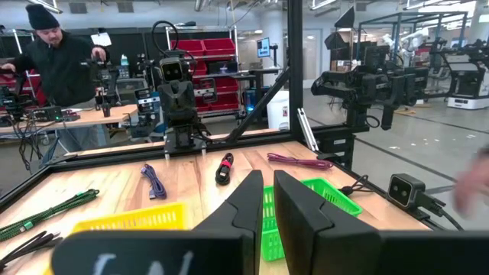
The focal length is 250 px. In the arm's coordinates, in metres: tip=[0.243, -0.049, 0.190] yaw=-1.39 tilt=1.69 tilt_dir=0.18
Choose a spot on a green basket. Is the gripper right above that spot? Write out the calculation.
Green basket: pixel (272, 249)
Going straight down, the gripper lands: below the picture
Gap right in the picture ≈ 0.015 m
Gap up in the picture ≈ 0.182 m
Picture right, in the arm's axes = (cos(yaw), sin(yaw)) = (cos(-1.39), sin(-1.39)) = (0.180, -0.984)
Picture up, in the arm's axes = (-sin(yaw), cos(yaw)) = (0.984, 0.180)
Move = gap right × picture right + gap up × picture up = 0.015 × (0.180, -0.984) + 0.182 × (0.984, 0.180) = (0.182, 0.018) m
Goal = tip + move = (0.243, -0.049) + (0.182, 0.018) = (0.425, -0.031) m
Distance to move = √(0.182² + 0.018²) = 0.183 m
Lined up (within 0.02 m)? 0.183 ≥ 0.02, so no
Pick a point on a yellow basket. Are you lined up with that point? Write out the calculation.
Yellow basket: pixel (163, 217)
Going straight down, the gripper lands: below the picture
Gap right in the picture ≈ -0.142 m
Gap up in the picture ≈ 0.229 m
Picture right, in the arm's axes = (cos(yaw), sin(yaw)) = (cos(-1.39), sin(-1.39)) = (0.180, -0.984)
Picture up, in the arm's axes = (-sin(yaw), cos(yaw)) = (0.984, 0.180)
Move = gap right × picture right + gap up × picture up = -0.142 × (0.180, -0.984) + 0.229 × (0.984, 0.180) = (0.200, 0.181) m
Goal = tip + move = (0.243, -0.049) + (0.200, 0.181) = (0.443, 0.132) m
Distance to move = √(0.200² + 0.181²) = 0.270 m
Lined up (within 0.02 m)? 0.270 ≥ 0.02, so no
